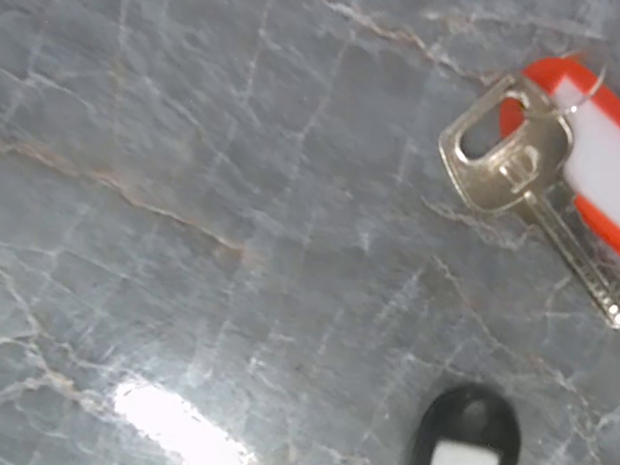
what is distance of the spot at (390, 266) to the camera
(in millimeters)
130
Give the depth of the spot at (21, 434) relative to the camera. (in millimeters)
144
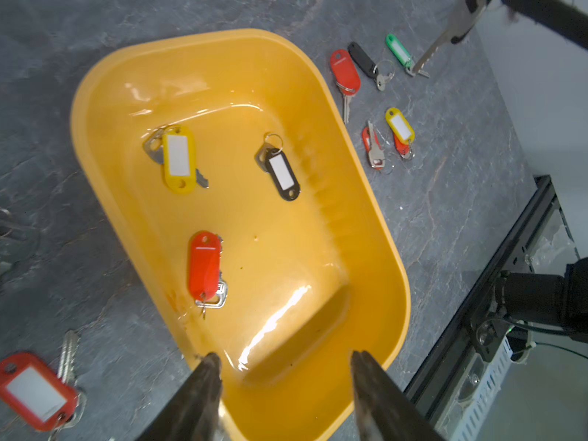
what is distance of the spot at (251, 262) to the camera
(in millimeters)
211
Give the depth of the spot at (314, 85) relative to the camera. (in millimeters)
191
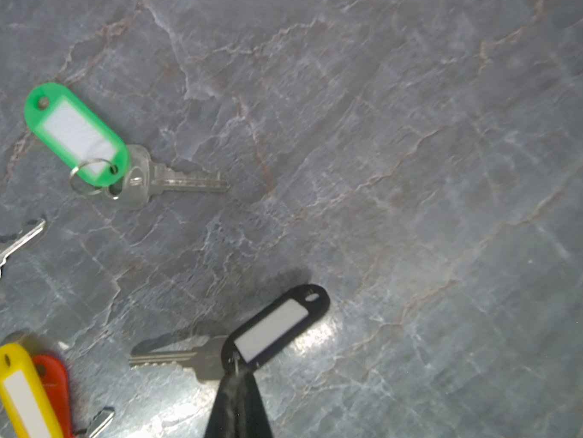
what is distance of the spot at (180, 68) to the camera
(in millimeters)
116
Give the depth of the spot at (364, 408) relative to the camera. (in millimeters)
143
